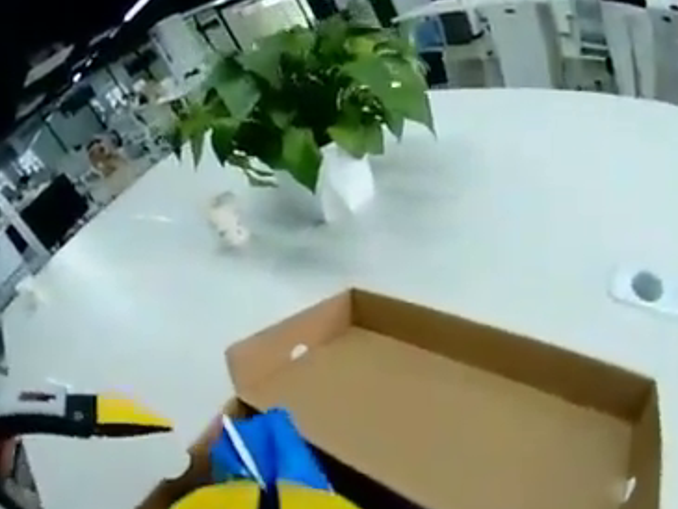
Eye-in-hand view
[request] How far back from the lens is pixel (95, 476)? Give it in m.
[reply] approx. 0.363 m
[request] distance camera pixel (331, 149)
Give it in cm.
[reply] approx. 54.2 cm
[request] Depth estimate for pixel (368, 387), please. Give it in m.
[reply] approx. 0.299 m
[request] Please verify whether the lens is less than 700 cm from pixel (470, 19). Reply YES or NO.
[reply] YES
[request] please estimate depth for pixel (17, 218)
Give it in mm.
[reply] approx. 1470 mm
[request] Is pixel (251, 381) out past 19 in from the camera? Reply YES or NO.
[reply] NO
